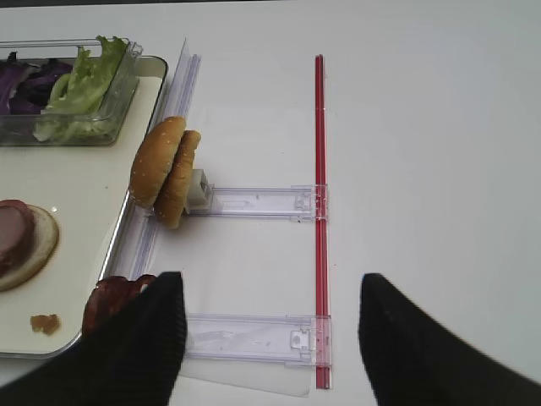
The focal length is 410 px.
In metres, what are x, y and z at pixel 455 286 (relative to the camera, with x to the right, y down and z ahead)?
(0.152, 0.080, 0.346)

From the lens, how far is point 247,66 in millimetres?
533

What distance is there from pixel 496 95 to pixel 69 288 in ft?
1.594

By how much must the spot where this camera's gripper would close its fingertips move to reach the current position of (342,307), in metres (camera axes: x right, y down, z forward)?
(0.058, 0.063, 0.221)

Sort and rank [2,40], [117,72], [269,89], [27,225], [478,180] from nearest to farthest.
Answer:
[27,225] → [478,180] → [117,72] → [269,89] → [2,40]

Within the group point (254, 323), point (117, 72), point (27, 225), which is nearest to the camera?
point (254, 323)

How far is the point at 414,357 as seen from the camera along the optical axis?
0.080m

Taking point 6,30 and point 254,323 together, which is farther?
point 6,30

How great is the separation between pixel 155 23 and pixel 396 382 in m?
0.617

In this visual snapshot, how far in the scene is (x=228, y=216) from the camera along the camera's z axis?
0.400m

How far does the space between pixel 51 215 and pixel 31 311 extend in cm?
9.8

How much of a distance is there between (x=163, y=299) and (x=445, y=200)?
0.352 m

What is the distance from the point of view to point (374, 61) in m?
0.522

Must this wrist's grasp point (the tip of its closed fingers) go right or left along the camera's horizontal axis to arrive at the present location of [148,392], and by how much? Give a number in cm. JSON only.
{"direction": "left", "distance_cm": 2.7}

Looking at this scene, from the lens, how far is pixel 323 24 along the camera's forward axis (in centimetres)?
57.7

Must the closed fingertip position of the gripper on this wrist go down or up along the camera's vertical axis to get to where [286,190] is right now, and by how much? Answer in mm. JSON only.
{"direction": "up", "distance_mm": 32}

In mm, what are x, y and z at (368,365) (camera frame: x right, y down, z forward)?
(26, 47, 111)

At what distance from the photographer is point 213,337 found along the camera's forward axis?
1.093ft

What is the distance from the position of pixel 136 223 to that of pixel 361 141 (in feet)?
0.811

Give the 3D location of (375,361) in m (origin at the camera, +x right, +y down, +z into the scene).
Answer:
(0.026, 0.043, 0.105)

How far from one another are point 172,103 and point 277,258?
0.243 m

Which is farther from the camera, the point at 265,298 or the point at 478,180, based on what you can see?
the point at 478,180

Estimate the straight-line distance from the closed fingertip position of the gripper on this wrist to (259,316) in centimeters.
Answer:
23.3

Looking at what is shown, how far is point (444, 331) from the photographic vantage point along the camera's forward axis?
0.087 m

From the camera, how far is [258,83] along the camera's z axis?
512 mm

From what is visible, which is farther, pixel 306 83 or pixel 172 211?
pixel 306 83

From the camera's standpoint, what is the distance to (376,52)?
1.746 feet
